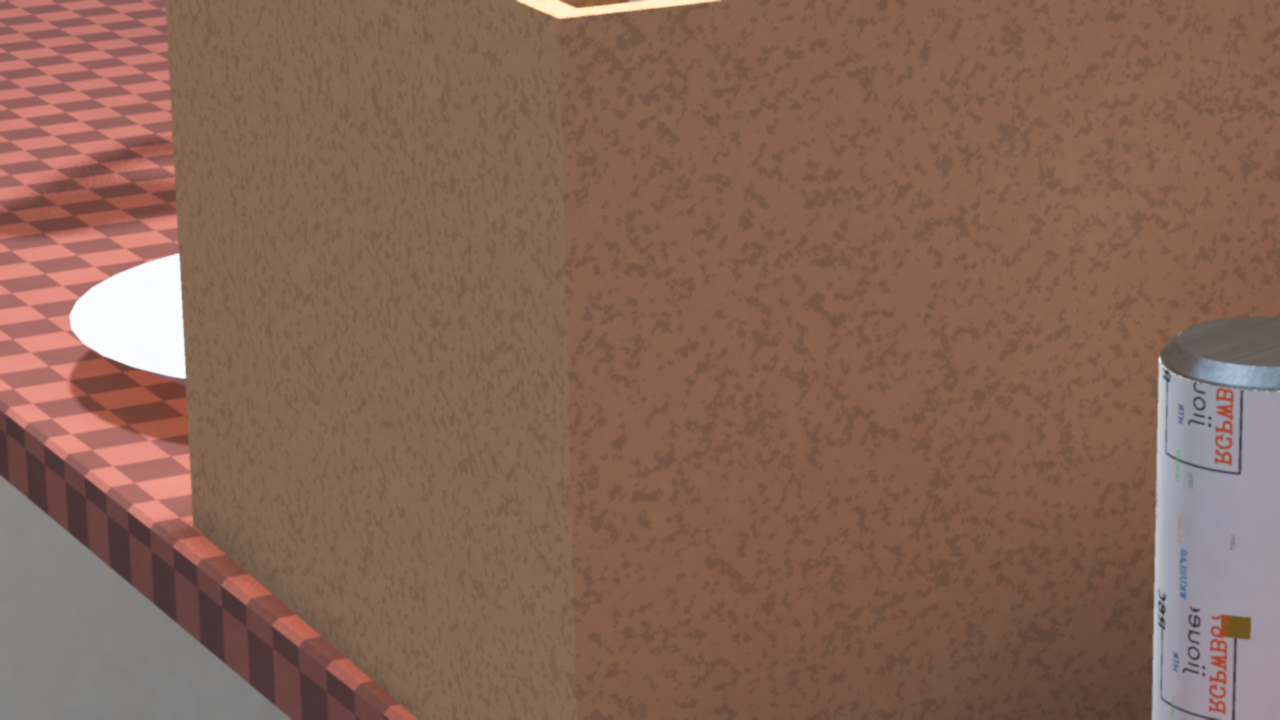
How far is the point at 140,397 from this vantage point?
4.674ft

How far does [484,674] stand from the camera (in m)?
1.070

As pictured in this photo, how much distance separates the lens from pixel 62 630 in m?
2.461

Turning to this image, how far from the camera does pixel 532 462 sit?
101.8 centimetres

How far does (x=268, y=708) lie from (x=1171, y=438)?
1.608 meters

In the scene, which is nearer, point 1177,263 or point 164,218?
point 1177,263

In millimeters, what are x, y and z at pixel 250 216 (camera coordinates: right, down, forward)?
(-116, -43, 1193)

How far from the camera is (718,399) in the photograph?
1.010m

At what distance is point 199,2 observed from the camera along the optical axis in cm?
120.8

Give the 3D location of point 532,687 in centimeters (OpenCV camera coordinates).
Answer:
(-2.8, 8.5, 104.0)

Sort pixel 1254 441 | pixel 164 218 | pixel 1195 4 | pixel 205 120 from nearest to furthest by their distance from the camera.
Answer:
pixel 1254 441 < pixel 1195 4 < pixel 205 120 < pixel 164 218

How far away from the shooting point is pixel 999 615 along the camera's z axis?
1.064 meters

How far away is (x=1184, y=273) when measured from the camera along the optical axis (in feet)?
3.484

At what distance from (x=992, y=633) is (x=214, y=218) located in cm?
29.9

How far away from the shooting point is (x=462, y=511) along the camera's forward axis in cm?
106.8

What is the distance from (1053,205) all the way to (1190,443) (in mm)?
87

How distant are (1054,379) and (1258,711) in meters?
0.111

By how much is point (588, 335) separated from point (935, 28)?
0.119 m

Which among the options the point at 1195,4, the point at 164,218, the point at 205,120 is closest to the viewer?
the point at 1195,4

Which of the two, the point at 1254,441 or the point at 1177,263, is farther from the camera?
the point at 1177,263

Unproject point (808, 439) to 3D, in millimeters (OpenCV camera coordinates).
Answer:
(43, 20, 1024)

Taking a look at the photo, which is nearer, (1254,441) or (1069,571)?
(1254,441)

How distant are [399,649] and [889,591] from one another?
0.157 metres
